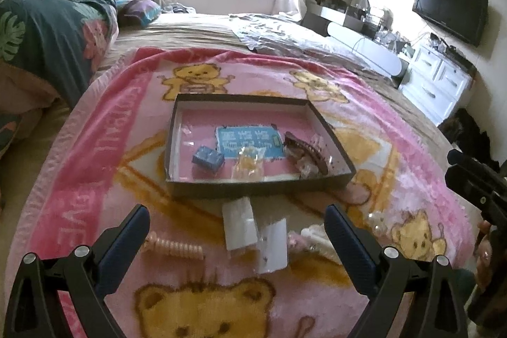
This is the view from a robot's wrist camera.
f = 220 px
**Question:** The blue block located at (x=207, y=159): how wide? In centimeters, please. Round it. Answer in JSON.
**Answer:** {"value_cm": 4}

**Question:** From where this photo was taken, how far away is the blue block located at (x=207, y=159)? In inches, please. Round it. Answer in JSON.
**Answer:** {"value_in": 12}

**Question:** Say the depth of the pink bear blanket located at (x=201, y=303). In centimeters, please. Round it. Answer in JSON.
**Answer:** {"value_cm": 18}

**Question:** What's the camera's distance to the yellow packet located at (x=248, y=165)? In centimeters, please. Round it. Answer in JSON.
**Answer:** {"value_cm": 32}

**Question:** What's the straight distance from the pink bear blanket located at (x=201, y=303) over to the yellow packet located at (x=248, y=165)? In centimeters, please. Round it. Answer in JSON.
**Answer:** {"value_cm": 21}

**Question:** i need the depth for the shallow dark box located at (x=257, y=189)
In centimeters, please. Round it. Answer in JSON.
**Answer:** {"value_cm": 29}

